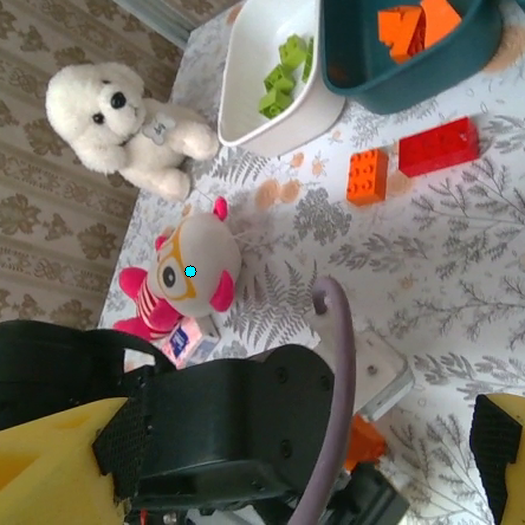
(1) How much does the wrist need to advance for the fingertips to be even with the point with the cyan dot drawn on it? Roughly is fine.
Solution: Roughly 36 centimetres ahead of the tips.
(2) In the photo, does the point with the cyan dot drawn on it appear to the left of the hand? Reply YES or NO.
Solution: YES
